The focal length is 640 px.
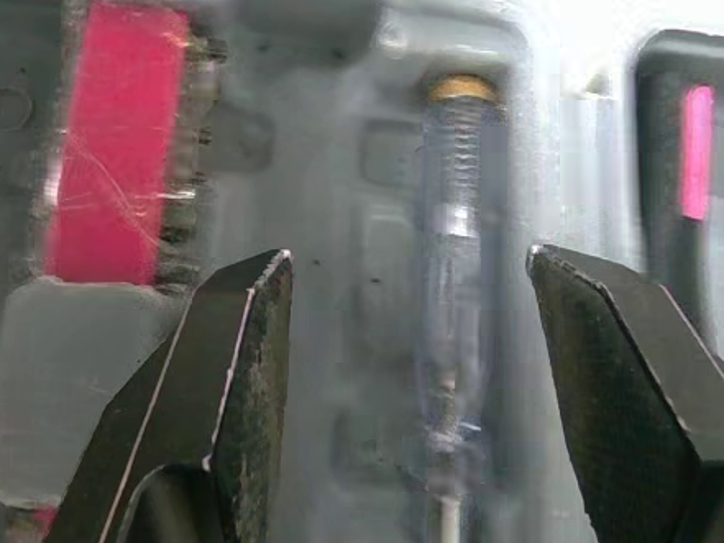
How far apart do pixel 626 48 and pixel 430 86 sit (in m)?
0.037

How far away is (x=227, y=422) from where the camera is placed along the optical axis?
0.207 ft

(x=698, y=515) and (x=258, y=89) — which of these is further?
(x=258, y=89)

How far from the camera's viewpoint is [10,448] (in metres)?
0.091

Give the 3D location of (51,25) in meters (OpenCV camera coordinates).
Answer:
(-0.056, -0.044, 0.111)

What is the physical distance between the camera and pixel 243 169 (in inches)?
4.49

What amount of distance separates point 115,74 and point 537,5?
0.241ft

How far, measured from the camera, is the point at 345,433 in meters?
0.110

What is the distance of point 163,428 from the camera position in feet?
0.202

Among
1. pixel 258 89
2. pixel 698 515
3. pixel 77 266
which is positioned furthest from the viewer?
pixel 258 89

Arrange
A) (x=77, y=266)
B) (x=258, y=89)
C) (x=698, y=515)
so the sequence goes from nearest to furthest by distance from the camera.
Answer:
1. (x=698, y=515)
2. (x=77, y=266)
3. (x=258, y=89)

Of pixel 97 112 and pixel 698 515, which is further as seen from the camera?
pixel 97 112

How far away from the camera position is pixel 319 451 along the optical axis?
10.9cm

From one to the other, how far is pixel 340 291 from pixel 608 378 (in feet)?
0.170

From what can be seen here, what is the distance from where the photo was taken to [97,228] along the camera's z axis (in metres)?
0.098

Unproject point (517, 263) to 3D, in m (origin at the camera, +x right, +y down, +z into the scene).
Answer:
(0.026, -0.002, 0.111)

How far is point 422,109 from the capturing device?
11.7 cm

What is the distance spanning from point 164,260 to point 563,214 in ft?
0.221

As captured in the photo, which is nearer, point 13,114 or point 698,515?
point 698,515

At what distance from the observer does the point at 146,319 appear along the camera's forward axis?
0.318ft

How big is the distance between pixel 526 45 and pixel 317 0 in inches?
1.48

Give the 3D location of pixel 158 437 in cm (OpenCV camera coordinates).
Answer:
(-1.9, 1.5, 6.1)

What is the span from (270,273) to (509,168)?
47 millimetres
